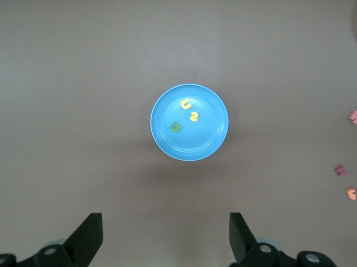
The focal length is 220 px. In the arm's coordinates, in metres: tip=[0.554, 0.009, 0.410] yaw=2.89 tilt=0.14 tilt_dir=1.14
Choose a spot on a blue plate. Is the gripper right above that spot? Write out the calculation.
Blue plate: at (209, 142)
Where the gripper would land: (179, 125)
Offset right in the image ≈ 0.077 m
Offset up in the image ≈ -0.045 m
Image right, in the arm's axes = (cos(yaw), sin(yaw)) = (cos(2.89), sin(2.89)) = (-0.969, 0.249)
Image up, in the arm's axes = (-sin(yaw), cos(yaw)) = (-0.249, -0.969)
Move = offset right × image right + offset up × image up = 0.077 × (-0.969, 0.249) + (-0.045) × (-0.249, -0.969) = (-0.063, 0.063) m
New position = tip + move = (0.554, 0.009) + (-0.063, 0.063) = (0.491, 0.072) m
Distance to move = √((-0.063)² + 0.063²) = 0.089 m
Lined up (within 0.02 m)? 0.089 ≥ 0.02, so no
